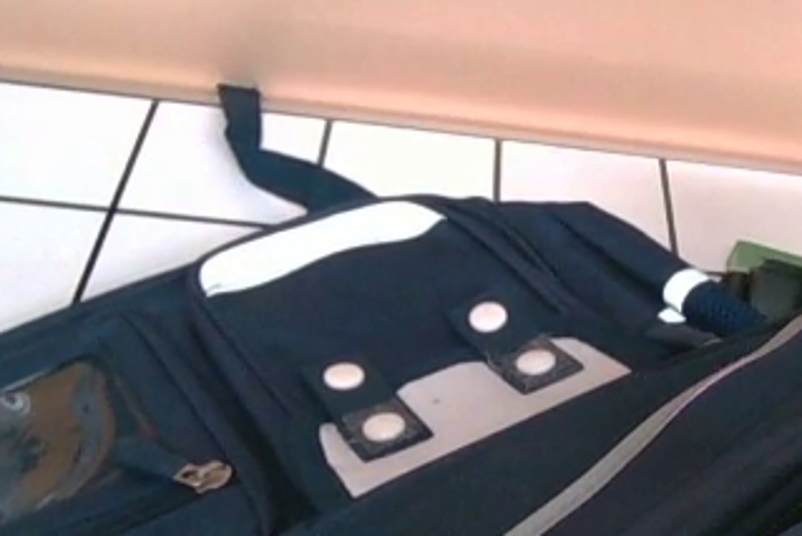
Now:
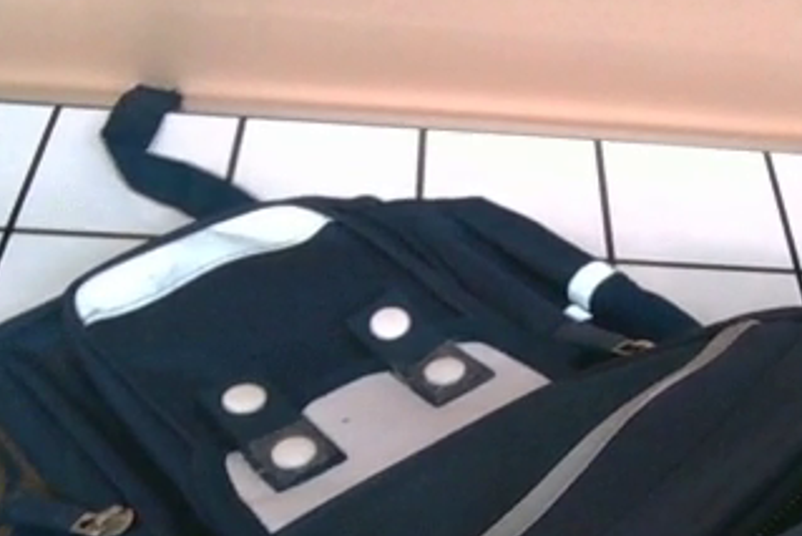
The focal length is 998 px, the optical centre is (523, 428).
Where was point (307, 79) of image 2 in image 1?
[390, 88]
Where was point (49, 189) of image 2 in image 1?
[149, 176]
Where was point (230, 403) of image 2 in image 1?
[330, 379]
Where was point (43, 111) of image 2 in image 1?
[143, 104]
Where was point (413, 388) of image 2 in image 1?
[504, 377]
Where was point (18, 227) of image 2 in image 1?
[121, 208]
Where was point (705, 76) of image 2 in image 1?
[764, 105]
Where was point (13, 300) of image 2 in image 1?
[119, 273]
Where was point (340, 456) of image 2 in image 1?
[427, 433]
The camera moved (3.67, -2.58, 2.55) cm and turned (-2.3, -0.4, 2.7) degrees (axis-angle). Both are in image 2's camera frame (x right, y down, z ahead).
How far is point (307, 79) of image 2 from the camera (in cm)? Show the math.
Match in image 1: (390, 88)
Lens distortion: small
Without the rotation = (390, 88) rotated by (2.3, 0.4, -2.7) degrees = (378, 50)
Parallax in x = 378 - 307 = 71 px
Pixels from centre = 378 - 523 = -145 px
Depth = (focal length × move right - pixels from centre × move ahead) / parallax = (998 × 3.67 - (-145) × 2.55) / 71 = (3662.66 - (-369.75)) / 71 = 4032.41 / 71 = 56.8 cm
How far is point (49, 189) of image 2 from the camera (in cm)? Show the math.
Match in image 1: (149, 176)
Lens distortion: small
Without the rotation = (149, 176) rotated by (2.3, 0.4, -2.7) degrees = (141, 152)
Parallax in x = 141 - 49 = 92 px
Pixels from centre = 141 - 523 = -382 px
Depth = (focal length × move right - pixels from centre × move ahead) / parallax = (998 × 3.67 - (-382) × 2.55) / 92 = (3662.66 - (-974.1)) / 92 = 4636.76 / 92 = 50.4 cm
